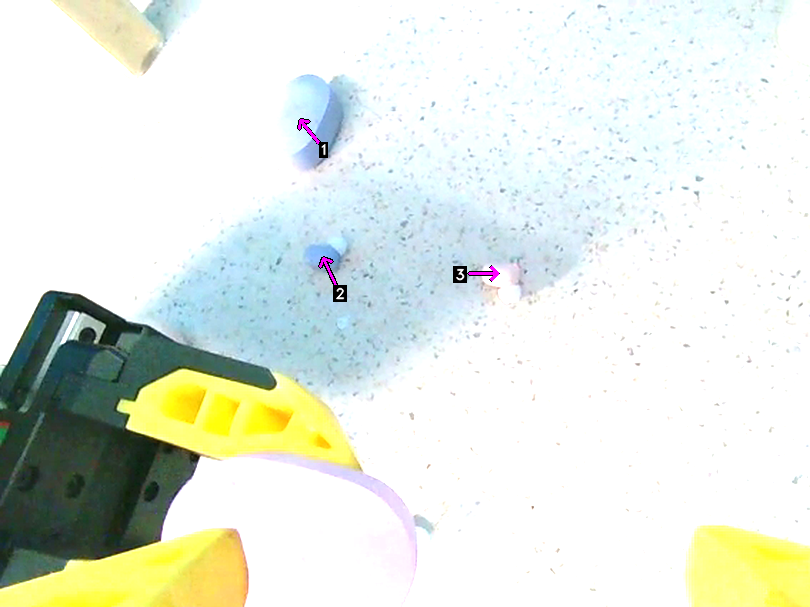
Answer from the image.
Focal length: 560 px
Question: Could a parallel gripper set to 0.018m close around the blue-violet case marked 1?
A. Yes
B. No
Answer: B

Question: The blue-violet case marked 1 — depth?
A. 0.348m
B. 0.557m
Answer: A

